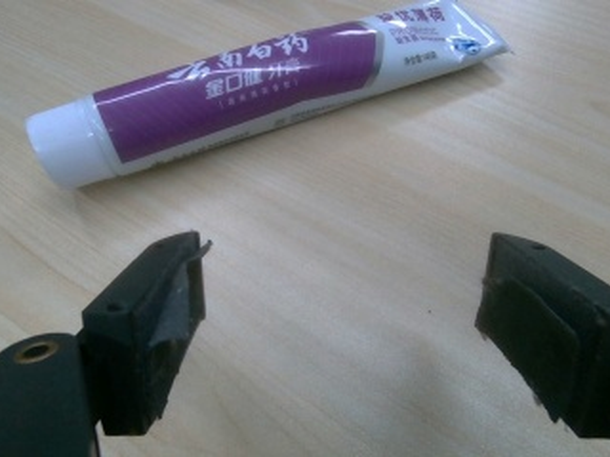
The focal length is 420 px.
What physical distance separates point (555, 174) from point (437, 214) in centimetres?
5.3

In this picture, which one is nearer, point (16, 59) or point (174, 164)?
point (174, 164)

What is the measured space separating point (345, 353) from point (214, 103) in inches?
3.81

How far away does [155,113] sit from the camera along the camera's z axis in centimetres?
14.2

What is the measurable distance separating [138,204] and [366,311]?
0.309 feet

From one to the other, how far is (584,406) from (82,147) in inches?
5.90

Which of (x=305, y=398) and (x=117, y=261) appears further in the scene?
(x=117, y=261)

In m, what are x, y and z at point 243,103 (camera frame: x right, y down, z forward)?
(-0.023, -0.046, 0.151)

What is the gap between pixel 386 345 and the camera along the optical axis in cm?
13.1

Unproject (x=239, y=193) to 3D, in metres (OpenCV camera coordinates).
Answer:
(-0.025, -0.014, 0.160)

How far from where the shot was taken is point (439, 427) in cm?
11.9

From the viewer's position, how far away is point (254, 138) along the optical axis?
174 mm

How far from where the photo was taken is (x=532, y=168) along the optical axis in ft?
0.541

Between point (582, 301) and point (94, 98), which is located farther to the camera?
point (94, 98)

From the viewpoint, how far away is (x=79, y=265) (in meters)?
0.145

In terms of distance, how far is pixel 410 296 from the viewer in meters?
0.139

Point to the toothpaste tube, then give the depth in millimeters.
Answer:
[265, 80], 151 millimeters

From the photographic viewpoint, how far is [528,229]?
0.152 m
